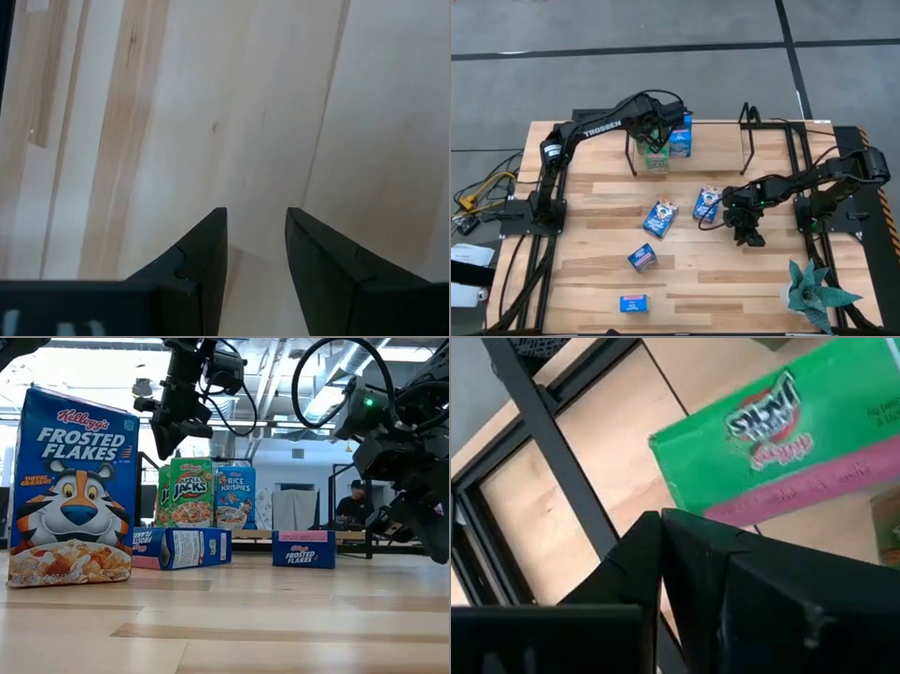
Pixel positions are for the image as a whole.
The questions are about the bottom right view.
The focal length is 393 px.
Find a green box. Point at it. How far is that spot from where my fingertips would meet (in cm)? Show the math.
Where the fingertips would meet: pixel (657, 528), depth ≈ 11.0 cm
Green box: pixel (812, 420), depth ≈ 10.1 cm
Forward = object depth - fingertip depth = 10.1 - 11.0 = -0.9 cm
Right of the fingertips ≈ 3.9 cm
Down from the fingertips ≈ -2.9 cm
Distance = √(forward² + right² + down²) = √((-0.9)² + 3.9² + (-2.9)²) = 4.9 cm
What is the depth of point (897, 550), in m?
0.140
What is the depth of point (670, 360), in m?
0.247
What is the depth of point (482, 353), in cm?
148.8
